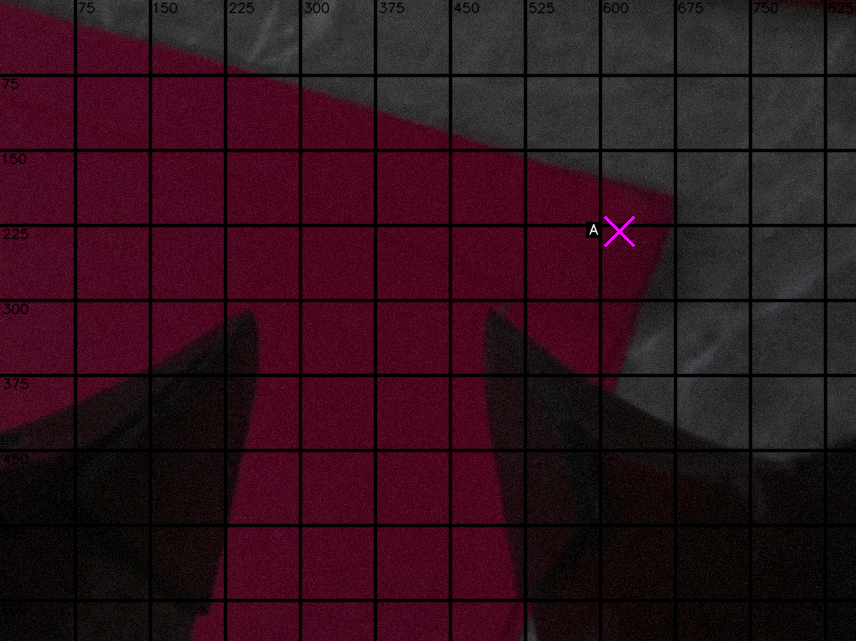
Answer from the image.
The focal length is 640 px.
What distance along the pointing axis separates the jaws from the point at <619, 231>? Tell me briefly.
About 7.2 cm, forward only.

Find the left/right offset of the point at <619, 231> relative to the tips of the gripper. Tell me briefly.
8.8 cm to the right, more or less.

